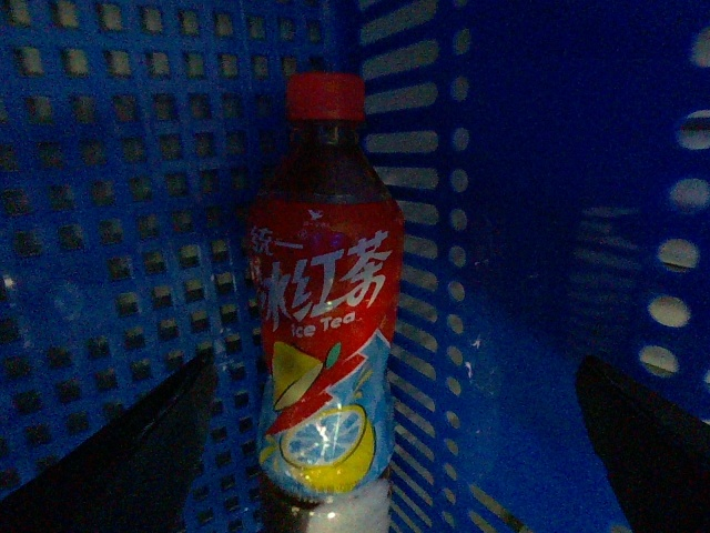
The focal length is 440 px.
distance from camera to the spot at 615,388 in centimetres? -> That's 8.7 centimetres.
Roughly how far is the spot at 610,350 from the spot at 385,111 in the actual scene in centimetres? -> Somewhere around 11.9 centimetres.
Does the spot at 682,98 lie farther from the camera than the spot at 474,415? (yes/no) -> no
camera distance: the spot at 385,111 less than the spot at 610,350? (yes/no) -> no
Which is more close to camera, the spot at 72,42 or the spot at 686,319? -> The spot at 686,319 sits closer.
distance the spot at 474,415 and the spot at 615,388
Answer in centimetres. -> Around 9.6 centimetres.
